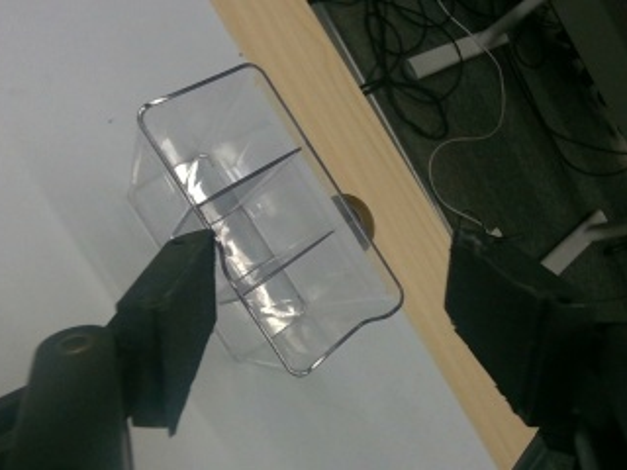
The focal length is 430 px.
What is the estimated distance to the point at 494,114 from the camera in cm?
140.3

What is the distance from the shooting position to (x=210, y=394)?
0.809 ft

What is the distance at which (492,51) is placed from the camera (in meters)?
1.461

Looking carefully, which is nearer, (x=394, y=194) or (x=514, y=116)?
(x=394, y=194)

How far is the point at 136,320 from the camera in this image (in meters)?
0.069

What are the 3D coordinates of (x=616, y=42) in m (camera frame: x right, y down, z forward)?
(0.797, -0.510, 1.155)

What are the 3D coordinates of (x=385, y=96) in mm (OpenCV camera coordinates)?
(201, -392, 1217)

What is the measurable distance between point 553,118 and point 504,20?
42.8 centimetres

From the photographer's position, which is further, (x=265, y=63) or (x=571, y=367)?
(x=265, y=63)

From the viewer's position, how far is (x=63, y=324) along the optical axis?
22.1 centimetres

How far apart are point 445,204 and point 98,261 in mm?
1126

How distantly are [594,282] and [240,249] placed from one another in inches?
60.79

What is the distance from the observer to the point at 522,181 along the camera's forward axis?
1.404 metres

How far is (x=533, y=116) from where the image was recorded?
148.9 centimetres

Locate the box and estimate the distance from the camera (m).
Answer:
(271, 255), 0.280 m

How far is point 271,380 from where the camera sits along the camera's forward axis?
26.4 centimetres

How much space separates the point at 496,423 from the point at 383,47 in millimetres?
1134
